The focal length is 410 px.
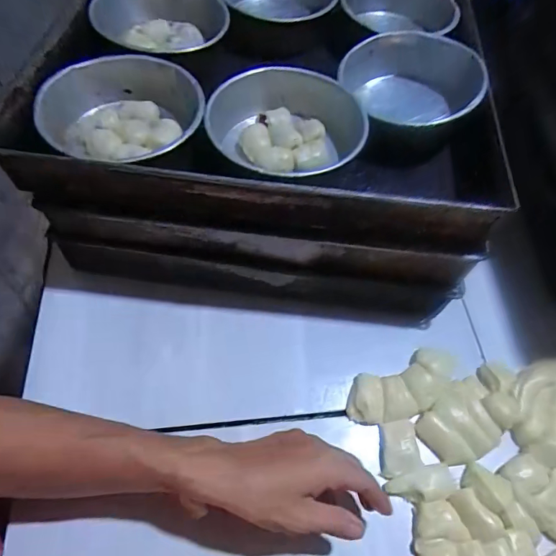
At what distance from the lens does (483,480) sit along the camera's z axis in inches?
14.96

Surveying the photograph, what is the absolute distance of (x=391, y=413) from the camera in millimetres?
415

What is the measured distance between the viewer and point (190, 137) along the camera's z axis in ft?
1.269

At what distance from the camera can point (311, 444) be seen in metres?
0.327

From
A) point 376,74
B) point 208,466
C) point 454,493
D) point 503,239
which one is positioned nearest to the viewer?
point 208,466

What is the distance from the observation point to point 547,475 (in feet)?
1.255

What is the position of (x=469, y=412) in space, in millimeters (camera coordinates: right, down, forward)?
(195, 138, 409)

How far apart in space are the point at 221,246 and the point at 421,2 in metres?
0.465

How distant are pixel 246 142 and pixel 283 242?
12.3cm

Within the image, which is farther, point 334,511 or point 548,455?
point 548,455

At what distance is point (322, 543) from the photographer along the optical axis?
358 mm

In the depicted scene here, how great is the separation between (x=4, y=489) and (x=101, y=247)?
23.8 cm

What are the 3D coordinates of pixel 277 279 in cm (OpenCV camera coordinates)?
(-0.1, 0.3, 45.5)

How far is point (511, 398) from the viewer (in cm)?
42.1

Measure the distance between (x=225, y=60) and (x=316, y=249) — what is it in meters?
0.285

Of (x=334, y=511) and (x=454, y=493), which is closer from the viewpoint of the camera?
(x=334, y=511)

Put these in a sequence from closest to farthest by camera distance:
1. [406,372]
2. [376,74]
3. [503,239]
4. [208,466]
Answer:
[208,466]
[406,372]
[376,74]
[503,239]

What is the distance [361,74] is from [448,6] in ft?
0.574

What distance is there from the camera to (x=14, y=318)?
38.52 inches

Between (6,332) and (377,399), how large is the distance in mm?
884

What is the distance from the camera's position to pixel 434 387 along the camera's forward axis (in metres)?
0.423

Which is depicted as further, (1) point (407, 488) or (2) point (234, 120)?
(2) point (234, 120)

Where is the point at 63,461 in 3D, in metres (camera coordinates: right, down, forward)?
(-0.157, 0.135, 0.296)
